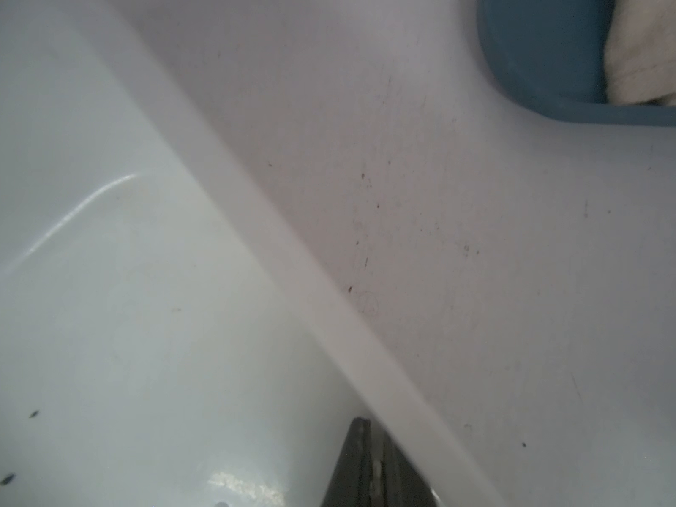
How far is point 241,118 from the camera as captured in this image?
0.339 ft

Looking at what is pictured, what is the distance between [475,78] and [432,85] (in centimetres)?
1.6

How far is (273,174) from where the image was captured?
10.3 centimetres

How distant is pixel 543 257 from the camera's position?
10.1 centimetres

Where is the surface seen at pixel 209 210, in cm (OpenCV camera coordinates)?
(-4.3, -1.3, 9.7)

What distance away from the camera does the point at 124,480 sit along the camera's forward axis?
0.090m

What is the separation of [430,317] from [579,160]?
0.077 meters

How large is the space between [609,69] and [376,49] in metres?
0.081

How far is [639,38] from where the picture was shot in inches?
3.55

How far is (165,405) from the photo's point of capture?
92mm

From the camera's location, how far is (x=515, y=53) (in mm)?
99

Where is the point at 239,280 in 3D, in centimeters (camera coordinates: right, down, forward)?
(-3.2, 0.9, 9.4)

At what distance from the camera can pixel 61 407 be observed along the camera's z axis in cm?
9.0

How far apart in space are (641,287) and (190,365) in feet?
0.524

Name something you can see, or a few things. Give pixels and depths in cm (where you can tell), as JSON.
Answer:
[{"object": "box wall", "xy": [284, 245]}, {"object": "blue tray", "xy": [549, 66], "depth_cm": 9.8}]
